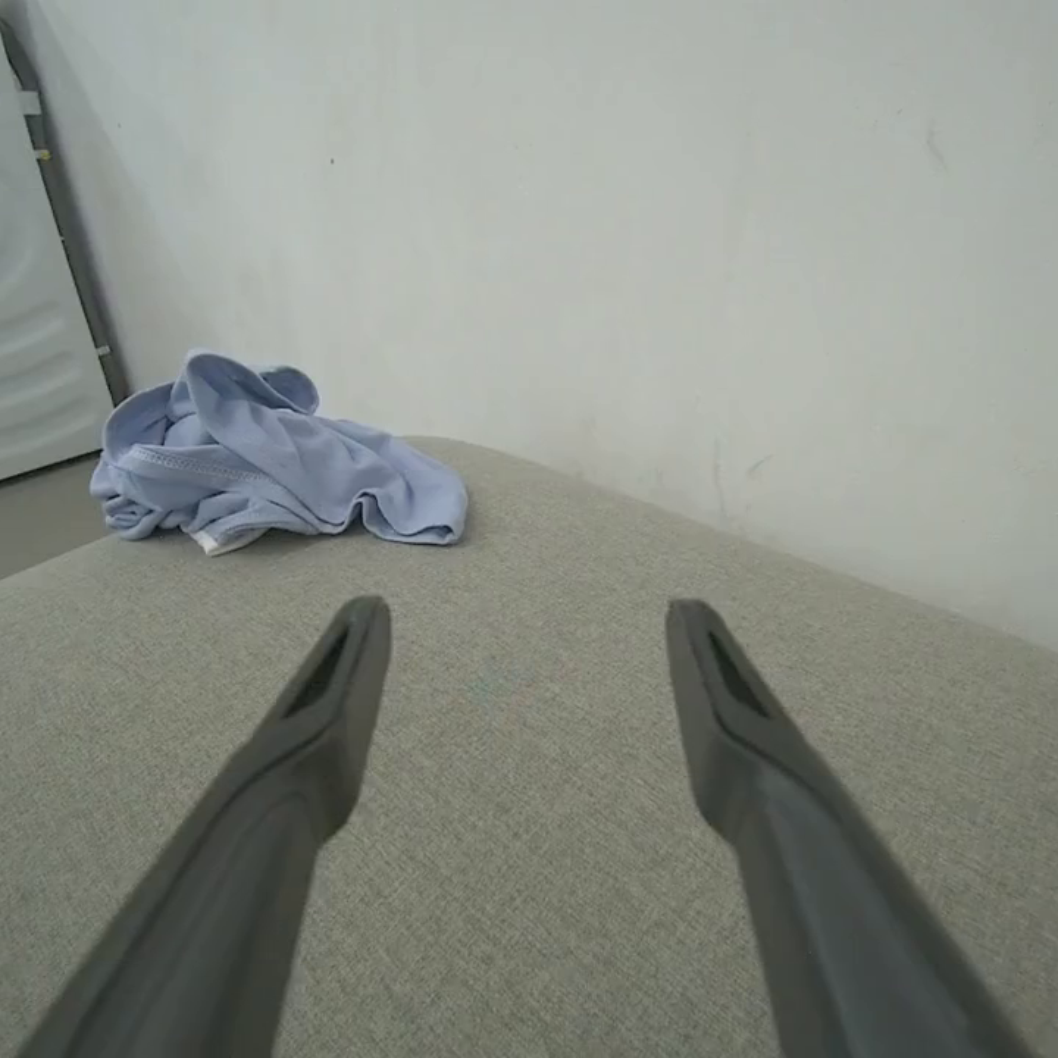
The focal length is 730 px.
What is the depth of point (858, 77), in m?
0.432
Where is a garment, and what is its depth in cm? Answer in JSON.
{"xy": [257, 454], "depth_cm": 44.5}
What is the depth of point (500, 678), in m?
0.333
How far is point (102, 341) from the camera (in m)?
1.595
